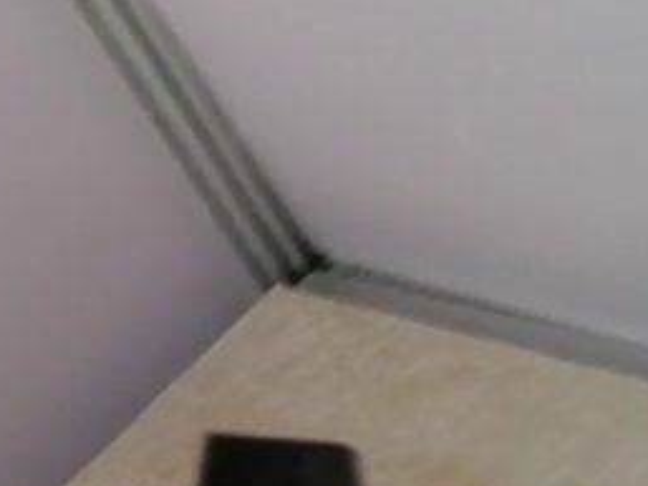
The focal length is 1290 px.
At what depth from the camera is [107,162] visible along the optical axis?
0.842 meters

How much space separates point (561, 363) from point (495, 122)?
12.9 cm

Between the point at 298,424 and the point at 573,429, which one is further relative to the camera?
the point at 298,424

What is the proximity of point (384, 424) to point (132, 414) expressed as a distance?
0.819 ft

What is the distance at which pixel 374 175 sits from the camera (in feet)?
2.510

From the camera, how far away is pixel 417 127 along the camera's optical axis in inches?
27.35

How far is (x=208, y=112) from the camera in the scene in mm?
854

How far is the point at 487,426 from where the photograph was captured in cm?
64.7

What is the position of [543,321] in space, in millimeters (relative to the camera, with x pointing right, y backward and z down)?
(123, -722, 43)

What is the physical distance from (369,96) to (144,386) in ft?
0.942

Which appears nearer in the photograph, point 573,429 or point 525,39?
point 525,39

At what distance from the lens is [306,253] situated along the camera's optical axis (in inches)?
35.88

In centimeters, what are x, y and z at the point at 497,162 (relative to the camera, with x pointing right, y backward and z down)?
(8.9, -66.4, -4.1)

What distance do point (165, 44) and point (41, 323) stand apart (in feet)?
0.654

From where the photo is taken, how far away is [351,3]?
0.659m

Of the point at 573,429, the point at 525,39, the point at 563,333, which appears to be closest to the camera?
the point at 525,39

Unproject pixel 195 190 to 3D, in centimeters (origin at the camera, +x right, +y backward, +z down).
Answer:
(-8.8, -88.2, -3.7)

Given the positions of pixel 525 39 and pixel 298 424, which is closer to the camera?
pixel 525 39

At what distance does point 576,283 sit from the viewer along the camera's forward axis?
685 millimetres

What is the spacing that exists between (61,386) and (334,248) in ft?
0.678

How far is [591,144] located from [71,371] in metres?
0.403

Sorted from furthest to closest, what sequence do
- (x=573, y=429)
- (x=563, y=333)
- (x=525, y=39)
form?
(x=563, y=333), (x=573, y=429), (x=525, y=39)

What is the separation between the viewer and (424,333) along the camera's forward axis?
740mm
